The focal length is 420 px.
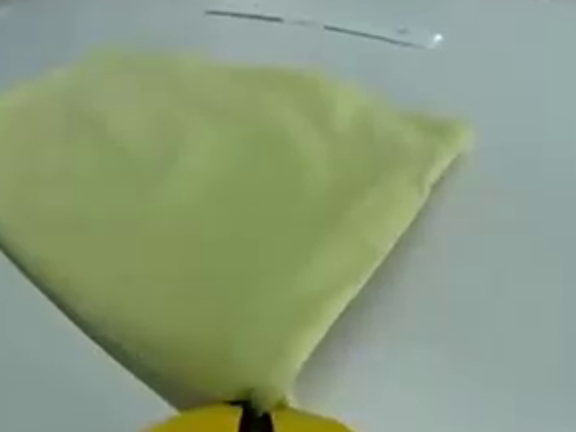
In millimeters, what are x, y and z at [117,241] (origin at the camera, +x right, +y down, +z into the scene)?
(-73, 11, 169)

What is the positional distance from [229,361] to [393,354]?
0.054 meters

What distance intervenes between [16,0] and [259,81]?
1.218m

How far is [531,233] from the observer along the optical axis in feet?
0.552

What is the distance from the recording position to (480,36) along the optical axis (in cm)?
40.6

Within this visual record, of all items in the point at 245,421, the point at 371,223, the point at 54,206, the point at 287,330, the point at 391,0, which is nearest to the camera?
the point at 245,421

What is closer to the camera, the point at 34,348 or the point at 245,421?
the point at 245,421

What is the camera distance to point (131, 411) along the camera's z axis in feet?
0.385

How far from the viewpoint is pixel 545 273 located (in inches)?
5.91

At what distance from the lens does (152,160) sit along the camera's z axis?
0.210m

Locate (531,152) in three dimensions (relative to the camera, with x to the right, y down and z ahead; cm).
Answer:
(15.1, -3.7, 22.4)

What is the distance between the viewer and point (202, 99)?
258 millimetres

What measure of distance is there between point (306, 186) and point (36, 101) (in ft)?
0.815

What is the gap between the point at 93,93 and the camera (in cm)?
28.3

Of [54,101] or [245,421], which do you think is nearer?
[245,421]

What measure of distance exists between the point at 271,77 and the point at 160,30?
0.257 metres

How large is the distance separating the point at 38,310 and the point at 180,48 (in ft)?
1.050

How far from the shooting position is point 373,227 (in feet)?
0.542

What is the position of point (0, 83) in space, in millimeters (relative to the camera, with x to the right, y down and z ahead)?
(-314, -147, 366)

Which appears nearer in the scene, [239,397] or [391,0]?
[239,397]

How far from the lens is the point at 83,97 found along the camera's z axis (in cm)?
28.0

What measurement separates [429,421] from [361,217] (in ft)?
0.277

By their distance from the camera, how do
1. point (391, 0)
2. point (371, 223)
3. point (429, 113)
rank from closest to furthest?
point (371, 223) < point (429, 113) < point (391, 0)
